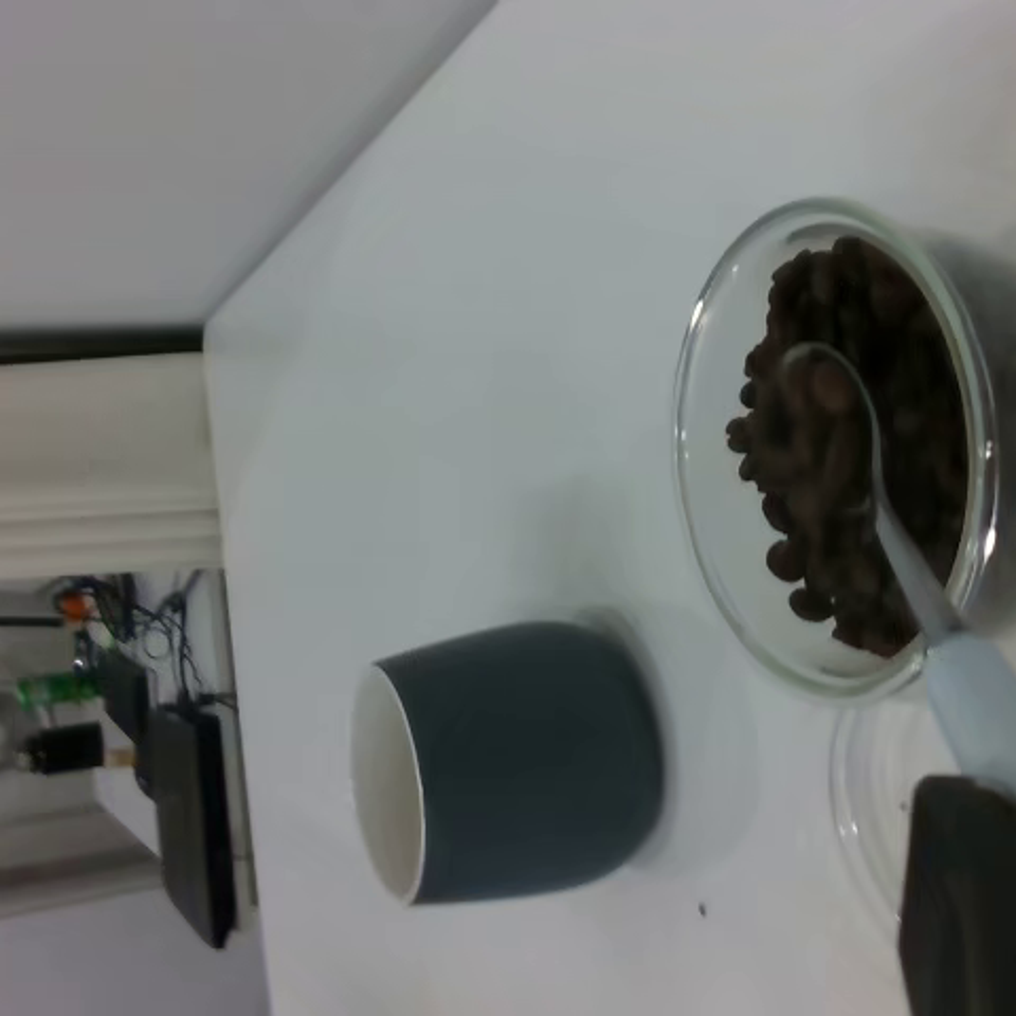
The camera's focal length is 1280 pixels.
To grasp the grey cup @ x=513, y=763, what opening width is needed in centimetres? No need to be exact.
=> 11 cm or so.
